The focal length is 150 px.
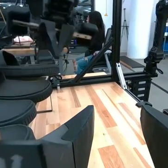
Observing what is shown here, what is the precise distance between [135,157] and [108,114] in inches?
7.89

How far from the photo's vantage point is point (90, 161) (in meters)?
0.365

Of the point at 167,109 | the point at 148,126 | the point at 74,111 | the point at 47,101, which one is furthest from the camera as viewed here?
the point at 47,101

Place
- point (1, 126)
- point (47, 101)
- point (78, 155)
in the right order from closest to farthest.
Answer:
point (78, 155) → point (1, 126) → point (47, 101)

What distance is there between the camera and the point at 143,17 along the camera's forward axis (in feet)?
14.820

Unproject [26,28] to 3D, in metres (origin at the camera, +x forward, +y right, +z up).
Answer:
(0.343, -0.121, 0.120)

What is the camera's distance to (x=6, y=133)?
0.211 meters

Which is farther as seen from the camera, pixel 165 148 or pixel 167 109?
pixel 167 109

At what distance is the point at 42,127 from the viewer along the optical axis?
506mm

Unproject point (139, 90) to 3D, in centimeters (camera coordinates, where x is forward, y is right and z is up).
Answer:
(90.1, 34.6, -3.9)

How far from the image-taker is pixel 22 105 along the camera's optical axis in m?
0.278

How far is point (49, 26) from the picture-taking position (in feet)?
1.096

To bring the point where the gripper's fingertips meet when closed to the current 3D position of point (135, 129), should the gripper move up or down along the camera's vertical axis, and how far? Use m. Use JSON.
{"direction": "down", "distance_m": 0.123}

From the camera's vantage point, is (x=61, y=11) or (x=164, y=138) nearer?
(x=164, y=138)

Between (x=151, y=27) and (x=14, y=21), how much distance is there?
210.78 inches

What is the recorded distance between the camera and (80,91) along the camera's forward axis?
2.456ft

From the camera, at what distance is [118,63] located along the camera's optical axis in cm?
81.2

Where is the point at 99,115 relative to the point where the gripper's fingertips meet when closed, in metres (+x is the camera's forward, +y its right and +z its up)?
(0.437, 0.031, -0.094)

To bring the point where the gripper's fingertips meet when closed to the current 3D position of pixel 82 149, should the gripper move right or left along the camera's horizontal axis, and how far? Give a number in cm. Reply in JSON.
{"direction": "left", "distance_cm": 2.5}

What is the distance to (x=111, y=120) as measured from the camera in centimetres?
51.1

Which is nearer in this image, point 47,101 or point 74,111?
point 74,111

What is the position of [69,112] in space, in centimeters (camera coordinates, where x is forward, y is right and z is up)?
(57.7, -5.1, -10.7)

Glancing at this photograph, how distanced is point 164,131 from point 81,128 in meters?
0.039

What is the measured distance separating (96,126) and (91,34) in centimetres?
28.5

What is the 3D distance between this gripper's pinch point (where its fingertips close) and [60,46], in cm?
26.1

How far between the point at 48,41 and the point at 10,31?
81mm

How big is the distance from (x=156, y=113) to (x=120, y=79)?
2.390 ft
